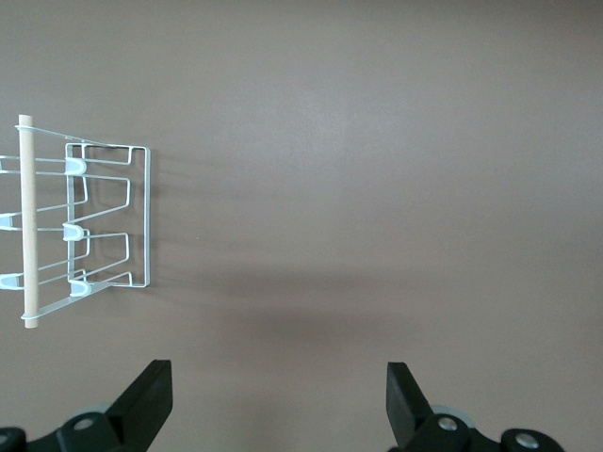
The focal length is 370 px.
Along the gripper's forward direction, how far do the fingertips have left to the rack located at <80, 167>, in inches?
10.9 inches
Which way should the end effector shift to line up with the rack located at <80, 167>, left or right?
left
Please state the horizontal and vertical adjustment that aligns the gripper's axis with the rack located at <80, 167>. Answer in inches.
left: 10.1 inches, then up: 4.5 inches
